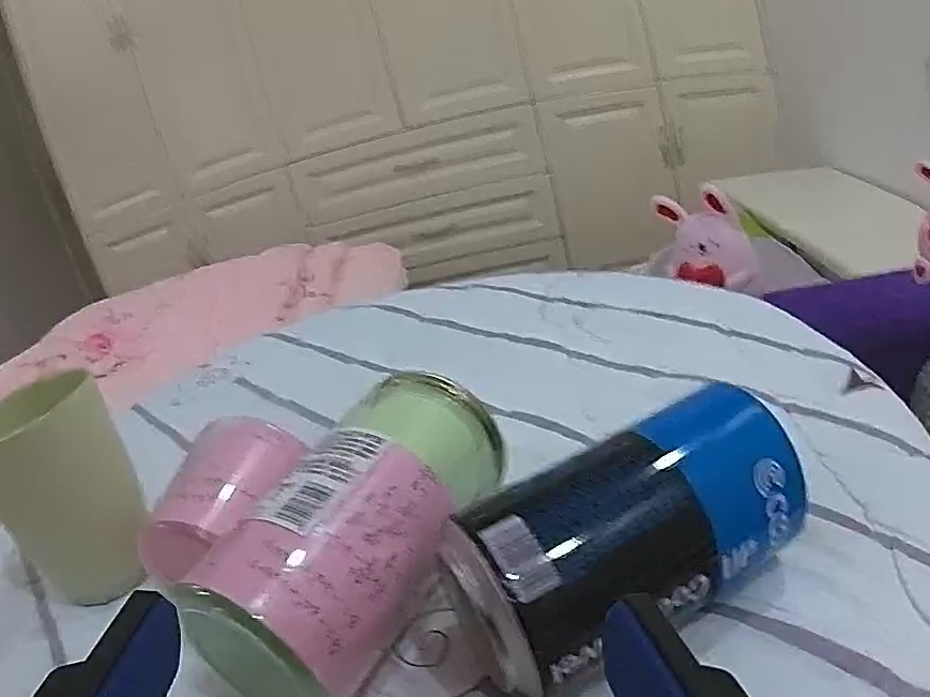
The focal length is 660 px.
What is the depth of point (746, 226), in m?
1.223
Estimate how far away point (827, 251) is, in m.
0.972
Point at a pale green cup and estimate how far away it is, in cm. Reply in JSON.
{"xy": [45, 453], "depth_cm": 26.3}
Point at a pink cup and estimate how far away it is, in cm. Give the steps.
Pixel: (235, 457)
Endpoints: (142, 561), (271, 424)
Span in pixels = sqrt((271 - 142)^2 + (561 - 424)^2) = 188 px
Actual span ≈ 8.1 cm
Distance from the camera = focal length * actual span / span in pixels = 660 * 8.1 / 188 = 28.4 cm
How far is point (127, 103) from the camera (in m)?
1.886
